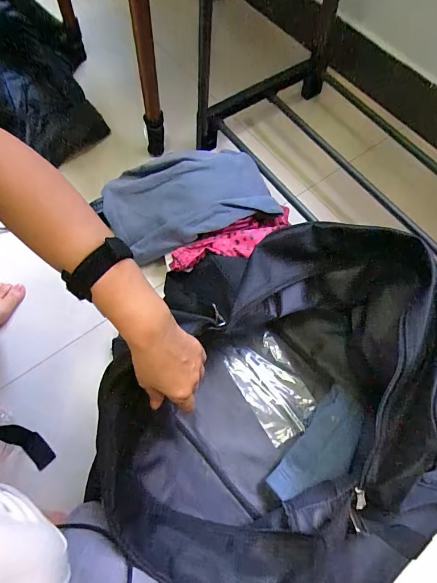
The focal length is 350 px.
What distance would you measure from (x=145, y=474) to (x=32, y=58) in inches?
32.43

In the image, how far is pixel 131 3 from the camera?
1.750 ft

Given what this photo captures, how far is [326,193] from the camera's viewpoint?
2.394ft

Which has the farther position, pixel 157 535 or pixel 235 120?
pixel 235 120

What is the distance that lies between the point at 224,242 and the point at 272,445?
0.35 meters

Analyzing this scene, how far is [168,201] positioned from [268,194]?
0.19 meters

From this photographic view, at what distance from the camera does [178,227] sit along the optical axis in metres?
0.59

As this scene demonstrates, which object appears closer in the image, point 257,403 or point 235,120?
point 257,403

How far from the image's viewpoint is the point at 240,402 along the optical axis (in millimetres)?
578

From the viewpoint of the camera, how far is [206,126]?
76.2cm

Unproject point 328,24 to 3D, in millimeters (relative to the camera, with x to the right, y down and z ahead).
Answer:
(213, -517, 672)

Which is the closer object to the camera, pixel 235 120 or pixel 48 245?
pixel 48 245

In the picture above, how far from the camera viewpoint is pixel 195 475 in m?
0.53

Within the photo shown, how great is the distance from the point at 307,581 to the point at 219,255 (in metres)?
0.45

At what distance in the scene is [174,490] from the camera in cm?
50.2

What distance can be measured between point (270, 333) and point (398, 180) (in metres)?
0.41

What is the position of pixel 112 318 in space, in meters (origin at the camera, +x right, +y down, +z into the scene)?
(-0.100, 0.025, 0.324)

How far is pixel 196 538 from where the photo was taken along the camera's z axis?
420mm

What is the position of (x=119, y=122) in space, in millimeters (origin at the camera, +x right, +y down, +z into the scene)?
(-300, -513, 1051)

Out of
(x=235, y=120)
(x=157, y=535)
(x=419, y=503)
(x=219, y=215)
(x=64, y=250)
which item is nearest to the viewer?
(x=64, y=250)

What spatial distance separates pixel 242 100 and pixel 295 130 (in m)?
0.13

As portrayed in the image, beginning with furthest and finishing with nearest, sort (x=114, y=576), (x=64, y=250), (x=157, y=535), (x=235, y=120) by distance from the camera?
(x=235, y=120) > (x=157, y=535) > (x=114, y=576) > (x=64, y=250)

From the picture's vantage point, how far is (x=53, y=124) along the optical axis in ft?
2.53
